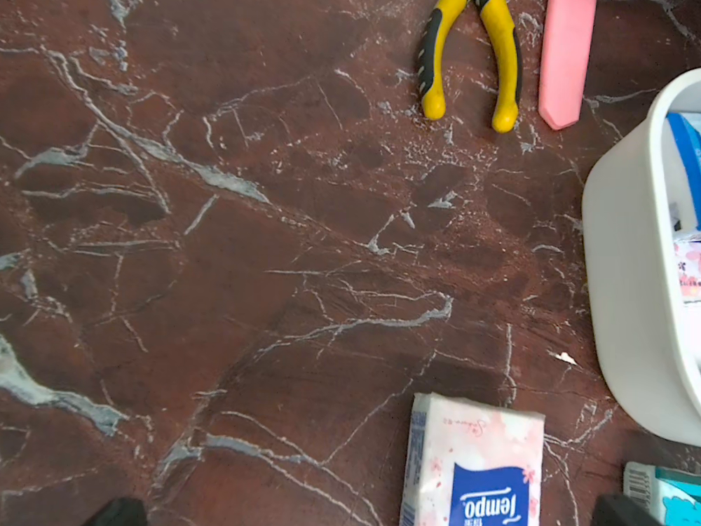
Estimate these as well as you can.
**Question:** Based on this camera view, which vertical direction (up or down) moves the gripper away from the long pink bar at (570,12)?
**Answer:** down

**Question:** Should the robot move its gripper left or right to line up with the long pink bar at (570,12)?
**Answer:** right

